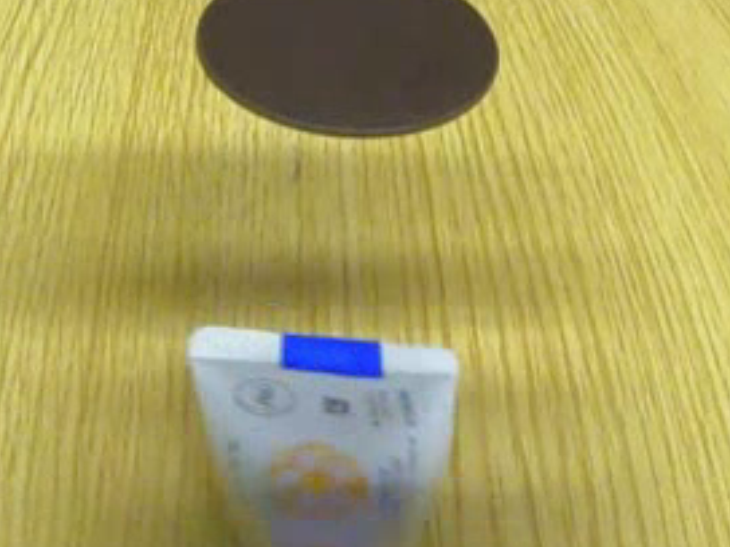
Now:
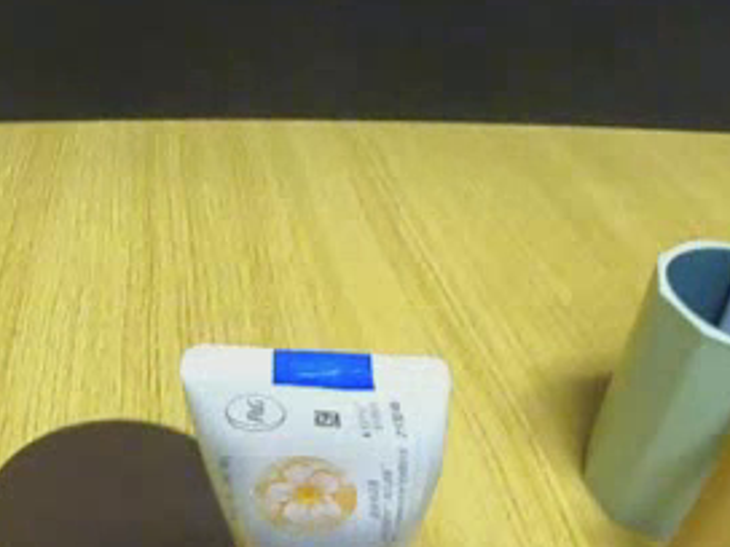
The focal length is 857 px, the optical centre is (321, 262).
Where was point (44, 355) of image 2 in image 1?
out of view
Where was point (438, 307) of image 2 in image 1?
out of view
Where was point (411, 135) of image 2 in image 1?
out of view
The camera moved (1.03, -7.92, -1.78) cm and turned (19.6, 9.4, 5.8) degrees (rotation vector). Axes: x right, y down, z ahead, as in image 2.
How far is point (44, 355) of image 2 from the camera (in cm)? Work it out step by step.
Same point in image 1: out of view, so can't triangulate
Depth ≈ 34.1 cm
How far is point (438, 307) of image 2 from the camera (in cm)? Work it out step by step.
Same point in image 1: out of view, so can't triangulate
Depth ≈ 40.3 cm
